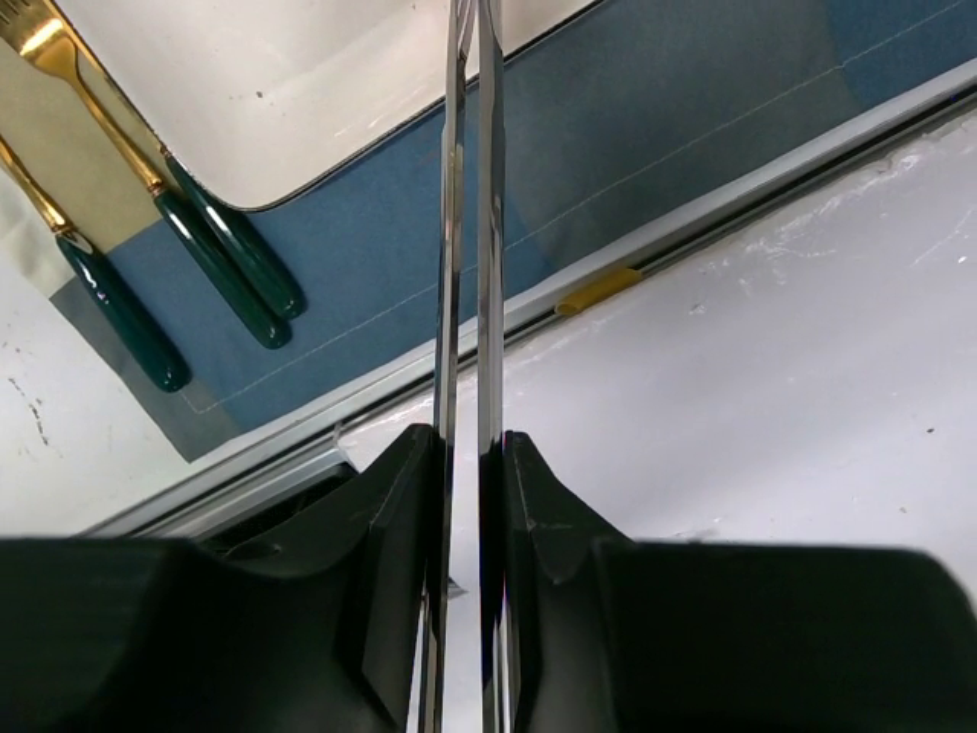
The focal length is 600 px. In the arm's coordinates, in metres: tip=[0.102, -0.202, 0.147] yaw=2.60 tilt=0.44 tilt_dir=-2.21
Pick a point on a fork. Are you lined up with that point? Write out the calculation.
Fork: at (32, 29)
Where the gripper would land: (464, 280)
Offset right in the image ≈ -0.161 m
Offset up in the image ≈ 0.098 m
Image right, in the arm's axes = (cos(yaw), sin(yaw)) = (cos(2.60), sin(2.60)) = (-0.857, 0.516)
Image up, in the arm's axes = (-sin(yaw), cos(yaw)) = (-0.516, -0.857)
Move = offset right * image right + offset up * image up = -0.161 * (-0.857, 0.516) + 0.098 * (-0.516, -0.857) = (0.087, -0.167) m
Target = tip + move = (0.102, -0.202) + (0.087, -0.167) = (0.189, -0.369) m
Distance to move = sqrt(0.087^2 + (-0.167)^2) = 0.188 m
Lined up (within 0.02 m)? 0.188 >= 0.02, so no
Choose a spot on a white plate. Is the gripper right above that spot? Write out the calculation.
White plate: at (263, 92)
Where the gripper would land: (464, 280)
Offset right in the image ≈ -0.075 m
Offset up in the image ≈ 0.078 m
Image right, in the arm's axes = (cos(yaw), sin(yaw)) = (cos(2.60), sin(2.60)) = (-0.857, 0.516)
Image up, in the arm's axes = (-sin(yaw), cos(yaw)) = (-0.516, -0.857)
Move = offset right * image right + offset up * image up = -0.075 * (-0.857, 0.516) + 0.078 * (-0.516, -0.857) = (0.024, -0.106) m
Target = tip + move = (0.102, -0.202) + (0.024, -0.106) = (0.126, -0.308) m
Distance to move = sqrt(0.024^2 + (-0.106)^2) = 0.109 m
Lined up (within 0.02 m)? 0.109 >= 0.02, so no
